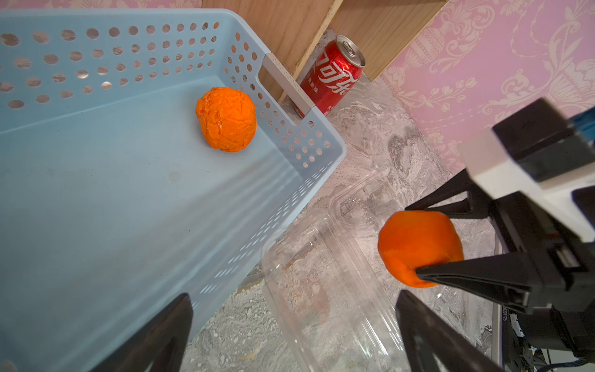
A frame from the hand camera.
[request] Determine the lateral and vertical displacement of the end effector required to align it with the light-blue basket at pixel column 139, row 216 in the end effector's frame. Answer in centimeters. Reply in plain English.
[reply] To line the gripper up with the light-blue basket at pixel column 139, row 216 in its own frame, it should move 14 cm to the left and 2 cm down.
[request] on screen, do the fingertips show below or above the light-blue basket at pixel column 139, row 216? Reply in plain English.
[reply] In the camera image, the fingertips are below the light-blue basket at pixel column 139, row 216.
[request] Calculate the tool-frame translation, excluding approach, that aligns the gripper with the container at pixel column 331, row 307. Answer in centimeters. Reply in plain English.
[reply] Aligning the claw with the container at pixel column 331, row 307 in the tool frame takes 4 cm to the right and 15 cm down.
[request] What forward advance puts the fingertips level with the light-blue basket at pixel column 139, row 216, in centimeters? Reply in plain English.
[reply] The forward offset of the light-blue basket at pixel column 139, row 216 from the gripper's fingertips along the gripper's axis is 9 cm.
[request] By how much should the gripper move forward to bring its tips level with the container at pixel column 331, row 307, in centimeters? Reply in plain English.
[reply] The approach depth from the fingertips to the container at pixel column 331, row 307 is about 10 cm.
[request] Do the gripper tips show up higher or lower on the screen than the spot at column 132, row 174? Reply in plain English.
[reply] The gripper tips are lower in the camera image.
